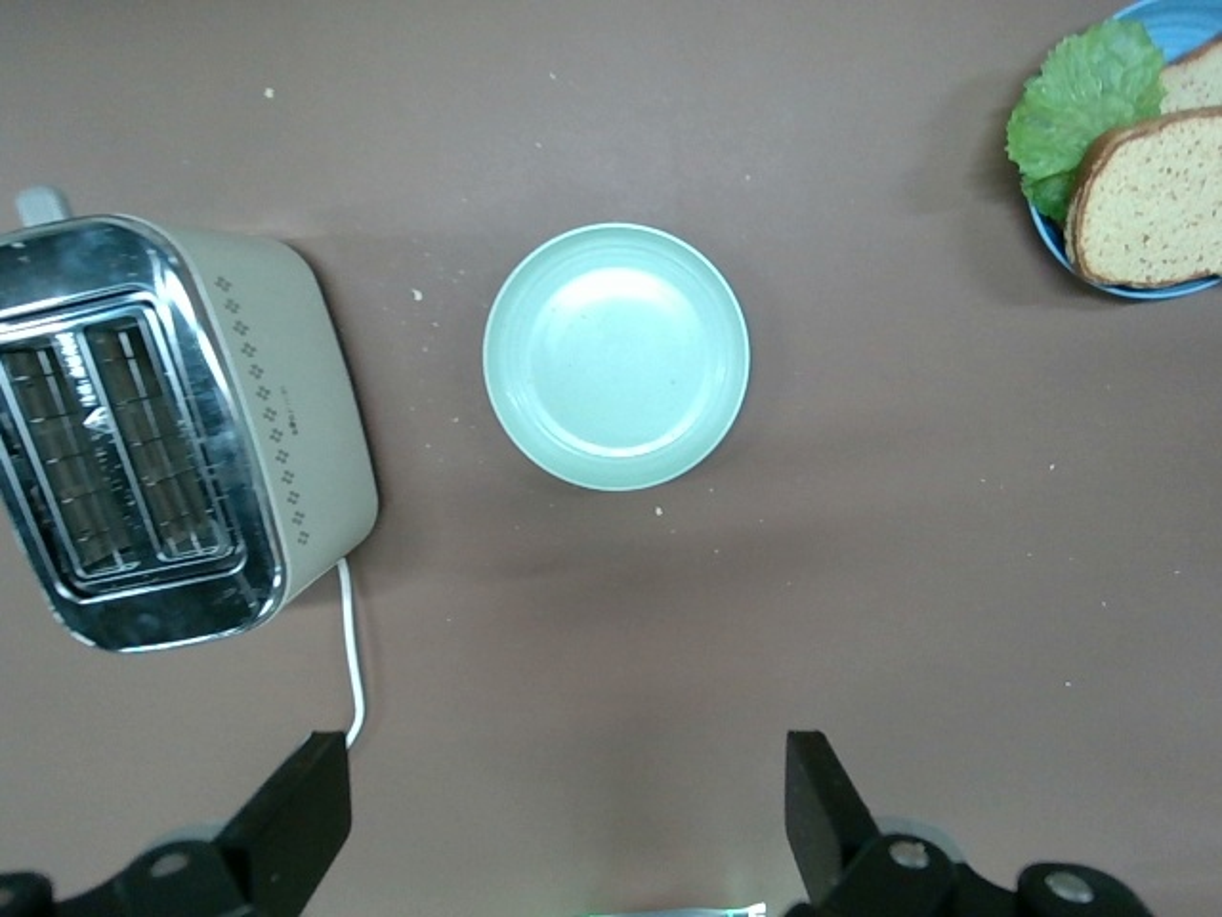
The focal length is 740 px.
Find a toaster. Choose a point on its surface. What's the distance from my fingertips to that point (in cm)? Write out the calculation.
Where the fingertips would meet: pixel (570, 746), depth ≈ 16.4 cm
Toaster: pixel (188, 476), depth ≈ 44.5 cm
Forward = object depth − fingertip depth = 44.5 − 16.4 = 28.1 cm
Right of the fingertips ≈ -24.9 cm
Down from the fingertips ≈ -5.6 cm
Total distance = √(forward² + right² + down²) = √(28.1² + (-24.9)² + (-5.6)²) = 38.0 cm
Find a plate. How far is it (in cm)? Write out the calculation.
Position in the image: (617, 348)
Opposite edges: (616, 224), (616, 490)
Size in the image = 490 − 224 = 266 px
Real size ≈ 19.9 cm
Depth = focal length × real size / size in the image = 740 × 19.9 / 266 = 55.4 cm
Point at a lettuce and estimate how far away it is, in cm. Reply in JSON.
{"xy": [1096, 85], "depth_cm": 48.0}
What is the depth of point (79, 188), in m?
0.564
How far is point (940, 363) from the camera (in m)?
0.569
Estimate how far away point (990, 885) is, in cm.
10.6
